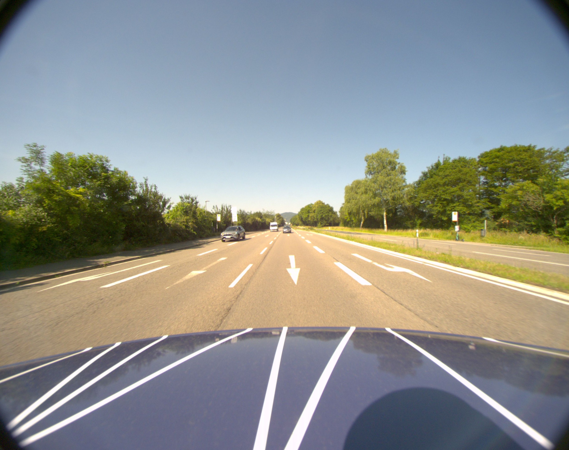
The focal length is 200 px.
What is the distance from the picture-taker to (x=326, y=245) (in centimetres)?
1565

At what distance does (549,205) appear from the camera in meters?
20.3

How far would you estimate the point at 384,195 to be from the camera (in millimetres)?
40103

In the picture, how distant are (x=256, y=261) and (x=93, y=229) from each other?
409 inches

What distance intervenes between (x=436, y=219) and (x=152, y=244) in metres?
49.1

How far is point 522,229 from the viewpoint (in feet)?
80.3

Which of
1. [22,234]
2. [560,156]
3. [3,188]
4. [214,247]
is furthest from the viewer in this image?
[560,156]

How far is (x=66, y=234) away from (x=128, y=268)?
4.23m

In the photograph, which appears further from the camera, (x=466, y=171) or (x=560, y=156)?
(x=466, y=171)

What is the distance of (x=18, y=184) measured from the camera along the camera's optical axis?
8.46m

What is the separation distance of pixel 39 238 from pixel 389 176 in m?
47.5

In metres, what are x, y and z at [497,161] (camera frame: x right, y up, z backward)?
(31.20, 9.65, -29.36)

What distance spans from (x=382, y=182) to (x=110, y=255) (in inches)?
1654

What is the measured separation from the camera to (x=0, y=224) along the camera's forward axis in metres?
7.49

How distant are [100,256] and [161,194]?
8229mm

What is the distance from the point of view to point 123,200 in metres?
12.7

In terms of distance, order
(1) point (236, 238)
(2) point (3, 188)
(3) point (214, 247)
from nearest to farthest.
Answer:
1. (2) point (3, 188)
2. (3) point (214, 247)
3. (1) point (236, 238)

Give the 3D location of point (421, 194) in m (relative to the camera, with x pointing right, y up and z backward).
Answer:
(25.51, 6.07, -37.53)

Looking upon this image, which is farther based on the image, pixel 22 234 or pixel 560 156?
pixel 560 156

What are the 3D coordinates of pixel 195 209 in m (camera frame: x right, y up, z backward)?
(-10.14, 2.05, -22.47)

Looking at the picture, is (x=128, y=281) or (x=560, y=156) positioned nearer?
(x=128, y=281)

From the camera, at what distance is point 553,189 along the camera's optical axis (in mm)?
21138

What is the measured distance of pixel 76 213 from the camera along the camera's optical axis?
10.2 metres
